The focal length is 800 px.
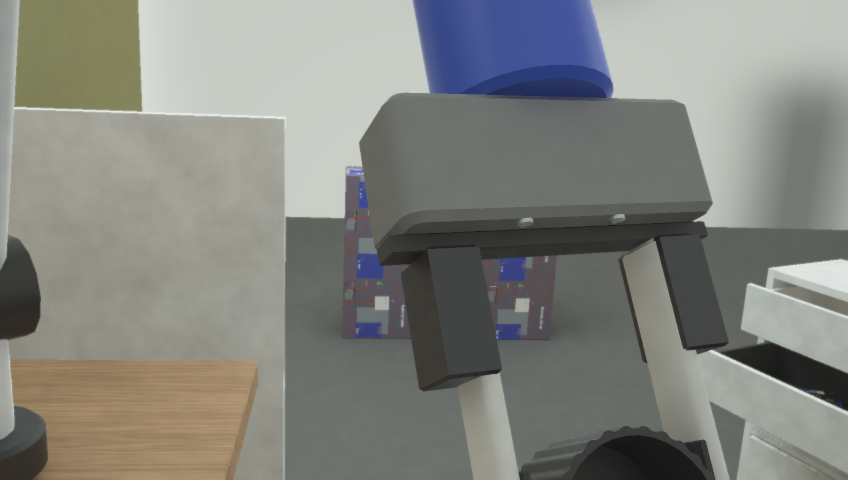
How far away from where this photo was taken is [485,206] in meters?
0.238

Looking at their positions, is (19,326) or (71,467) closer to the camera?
(19,326)

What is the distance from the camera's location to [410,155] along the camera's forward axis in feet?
0.773

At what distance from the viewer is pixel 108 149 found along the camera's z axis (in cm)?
102.4

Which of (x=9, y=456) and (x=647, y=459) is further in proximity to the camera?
(x=9, y=456)

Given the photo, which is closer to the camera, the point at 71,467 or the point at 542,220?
the point at 542,220

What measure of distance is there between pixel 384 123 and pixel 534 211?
0.053m

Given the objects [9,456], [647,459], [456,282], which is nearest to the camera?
[456,282]

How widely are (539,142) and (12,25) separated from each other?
402 millimetres

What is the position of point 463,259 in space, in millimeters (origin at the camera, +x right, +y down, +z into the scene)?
(12, 6, 237)

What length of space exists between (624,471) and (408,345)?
2765 mm

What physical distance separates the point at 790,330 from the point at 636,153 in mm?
1550

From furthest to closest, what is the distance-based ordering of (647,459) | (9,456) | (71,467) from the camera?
(71,467), (9,456), (647,459)

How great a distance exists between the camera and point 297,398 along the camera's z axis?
251.6 cm

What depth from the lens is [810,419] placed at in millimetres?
1468

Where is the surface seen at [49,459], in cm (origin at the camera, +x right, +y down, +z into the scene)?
(-30.2, 17.7, 64.5)

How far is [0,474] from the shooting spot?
0.583 m

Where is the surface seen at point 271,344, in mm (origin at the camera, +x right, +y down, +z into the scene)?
(-211, 144, 1106)

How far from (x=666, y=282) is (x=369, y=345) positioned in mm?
2763

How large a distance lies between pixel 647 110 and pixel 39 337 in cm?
101.1

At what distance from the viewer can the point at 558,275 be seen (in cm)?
403.8

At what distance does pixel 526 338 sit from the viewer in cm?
310.9

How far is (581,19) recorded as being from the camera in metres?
0.262
